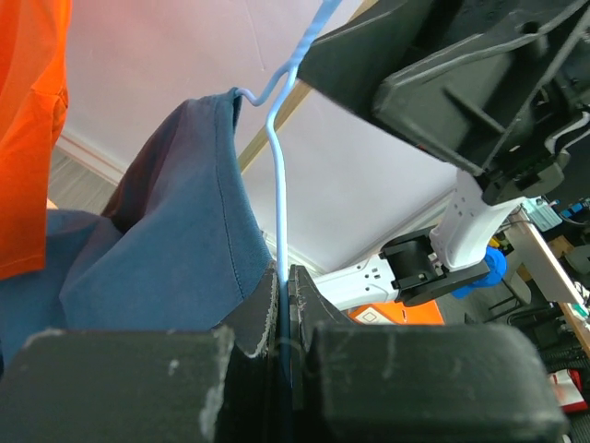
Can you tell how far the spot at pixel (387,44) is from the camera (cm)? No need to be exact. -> 19
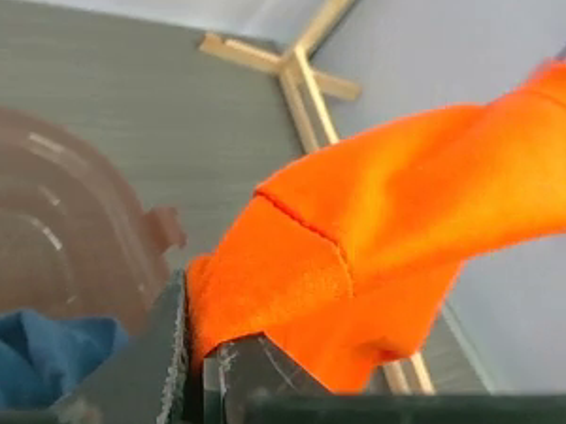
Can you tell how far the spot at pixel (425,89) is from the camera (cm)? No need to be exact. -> 105
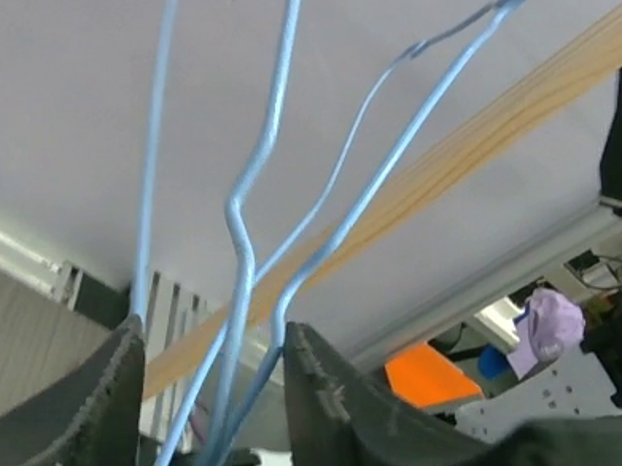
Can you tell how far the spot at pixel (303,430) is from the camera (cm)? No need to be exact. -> 11
